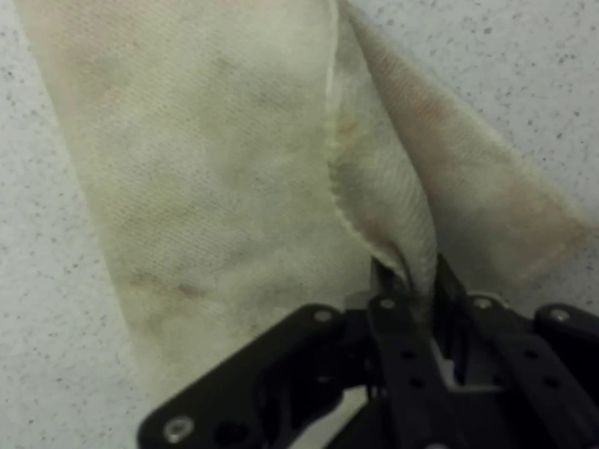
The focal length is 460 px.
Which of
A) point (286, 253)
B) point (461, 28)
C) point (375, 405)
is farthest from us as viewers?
point (286, 253)

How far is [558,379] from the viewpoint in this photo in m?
0.088

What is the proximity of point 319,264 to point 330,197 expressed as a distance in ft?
0.094

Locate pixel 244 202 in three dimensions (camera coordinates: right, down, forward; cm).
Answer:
(-2.2, -0.9, 18.6)

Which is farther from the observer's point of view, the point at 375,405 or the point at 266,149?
the point at 266,149

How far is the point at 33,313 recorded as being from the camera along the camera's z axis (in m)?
0.210

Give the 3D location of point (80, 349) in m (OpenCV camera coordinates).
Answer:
(-0.100, 0.057, 0.215)

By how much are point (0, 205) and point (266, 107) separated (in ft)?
0.384

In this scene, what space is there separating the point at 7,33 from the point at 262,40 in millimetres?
92

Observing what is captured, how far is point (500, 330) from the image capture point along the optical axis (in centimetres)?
11.1

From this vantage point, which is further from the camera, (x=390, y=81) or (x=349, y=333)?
(x=390, y=81)

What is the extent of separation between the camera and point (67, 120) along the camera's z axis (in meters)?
0.181

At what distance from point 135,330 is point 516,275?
0.550 feet

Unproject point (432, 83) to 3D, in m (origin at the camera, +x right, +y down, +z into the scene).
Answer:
(0.050, -0.053, 0.169)

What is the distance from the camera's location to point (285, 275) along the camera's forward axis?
0.630 ft

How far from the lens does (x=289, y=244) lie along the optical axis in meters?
0.189

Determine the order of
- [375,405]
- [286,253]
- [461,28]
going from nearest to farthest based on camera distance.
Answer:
1. [375,405]
2. [461,28]
3. [286,253]

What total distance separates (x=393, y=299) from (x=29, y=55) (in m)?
0.157

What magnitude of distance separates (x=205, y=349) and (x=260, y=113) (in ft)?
0.354

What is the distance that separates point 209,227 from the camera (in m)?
0.190

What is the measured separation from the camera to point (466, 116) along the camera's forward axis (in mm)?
171

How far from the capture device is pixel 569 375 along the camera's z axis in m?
0.089

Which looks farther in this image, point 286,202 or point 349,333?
point 286,202
